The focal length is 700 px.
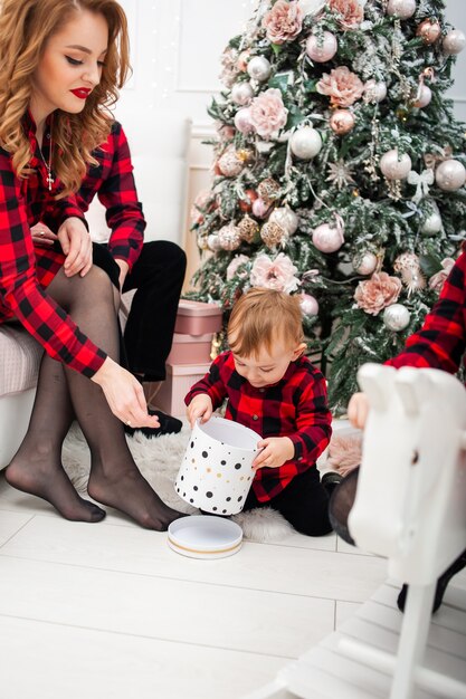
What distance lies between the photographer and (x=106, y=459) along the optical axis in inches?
59.1

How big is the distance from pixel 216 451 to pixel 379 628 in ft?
1.39

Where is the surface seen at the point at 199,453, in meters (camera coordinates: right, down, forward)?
(-0.06, 0.20, 1.31)

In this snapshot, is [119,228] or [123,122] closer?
[119,228]

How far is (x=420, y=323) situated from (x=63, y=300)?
117cm

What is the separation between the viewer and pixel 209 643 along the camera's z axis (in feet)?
3.56

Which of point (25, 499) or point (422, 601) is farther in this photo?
point (25, 499)

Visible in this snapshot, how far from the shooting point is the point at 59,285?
1554mm

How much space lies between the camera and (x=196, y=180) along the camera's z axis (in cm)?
322

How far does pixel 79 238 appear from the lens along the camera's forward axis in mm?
1569

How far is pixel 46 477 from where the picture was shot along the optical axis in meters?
1.49

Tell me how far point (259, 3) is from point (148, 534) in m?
1.76

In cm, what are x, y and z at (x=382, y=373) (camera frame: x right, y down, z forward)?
(14, 2, 67)

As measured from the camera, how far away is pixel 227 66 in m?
2.46

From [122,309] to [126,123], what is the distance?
988 millimetres

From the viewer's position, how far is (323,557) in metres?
1.41

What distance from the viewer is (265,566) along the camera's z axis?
1354 millimetres

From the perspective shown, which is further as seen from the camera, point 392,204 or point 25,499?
point 392,204

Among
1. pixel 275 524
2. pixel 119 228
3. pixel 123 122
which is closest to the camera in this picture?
pixel 275 524

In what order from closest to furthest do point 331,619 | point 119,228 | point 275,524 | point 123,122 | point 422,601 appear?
point 422,601
point 331,619
point 275,524
point 119,228
point 123,122

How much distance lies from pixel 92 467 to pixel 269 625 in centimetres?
56

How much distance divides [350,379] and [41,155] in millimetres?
1224

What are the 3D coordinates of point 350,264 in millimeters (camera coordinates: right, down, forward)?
(418, -304, 2496)
